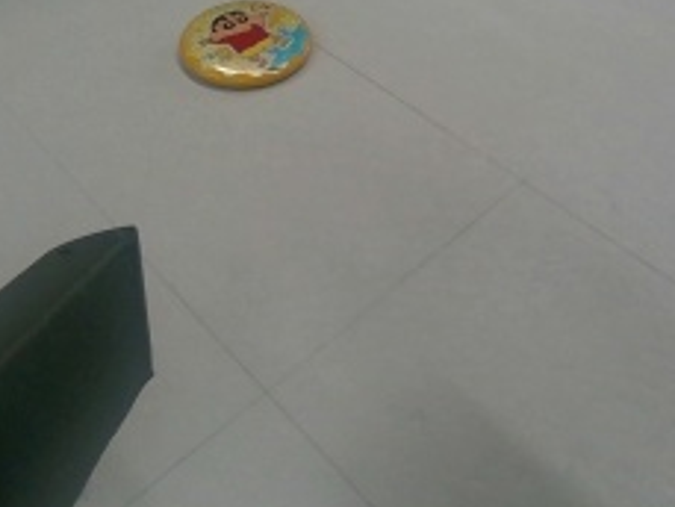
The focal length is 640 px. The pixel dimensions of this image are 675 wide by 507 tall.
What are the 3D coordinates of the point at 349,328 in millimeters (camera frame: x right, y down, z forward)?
(3, 18, 154)

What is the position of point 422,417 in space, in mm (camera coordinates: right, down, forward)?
(19, 35, 141)

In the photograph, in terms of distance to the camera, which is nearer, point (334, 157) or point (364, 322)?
point (364, 322)

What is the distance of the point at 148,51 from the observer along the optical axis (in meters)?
0.22

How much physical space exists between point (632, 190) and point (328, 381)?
4.08 inches

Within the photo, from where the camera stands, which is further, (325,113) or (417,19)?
(417,19)

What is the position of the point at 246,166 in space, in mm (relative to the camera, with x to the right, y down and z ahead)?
(-26, -25, 185)

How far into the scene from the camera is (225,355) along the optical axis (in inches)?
5.91

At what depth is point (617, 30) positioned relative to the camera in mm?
224

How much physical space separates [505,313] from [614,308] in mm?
27

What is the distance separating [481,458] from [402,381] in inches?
0.92

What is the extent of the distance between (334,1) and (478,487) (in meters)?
0.18

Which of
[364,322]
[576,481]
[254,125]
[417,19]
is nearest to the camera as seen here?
[576,481]

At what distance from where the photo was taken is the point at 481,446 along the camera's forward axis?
0.448ft

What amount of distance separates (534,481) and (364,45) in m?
0.15

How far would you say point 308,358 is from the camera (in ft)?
0.49

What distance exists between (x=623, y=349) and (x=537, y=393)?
0.082ft

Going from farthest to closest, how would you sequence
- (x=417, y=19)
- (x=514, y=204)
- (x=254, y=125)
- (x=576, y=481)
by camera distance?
1. (x=417, y=19)
2. (x=254, y=125)
3. (x=514, y=204)
4. (x=576, y=481)

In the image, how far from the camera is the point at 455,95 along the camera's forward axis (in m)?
0.20

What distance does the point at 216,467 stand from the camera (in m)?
0.14

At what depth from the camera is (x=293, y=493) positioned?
0.13 meters

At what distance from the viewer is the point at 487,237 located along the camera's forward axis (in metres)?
0.17

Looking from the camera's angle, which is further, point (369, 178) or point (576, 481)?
point (369, 178)
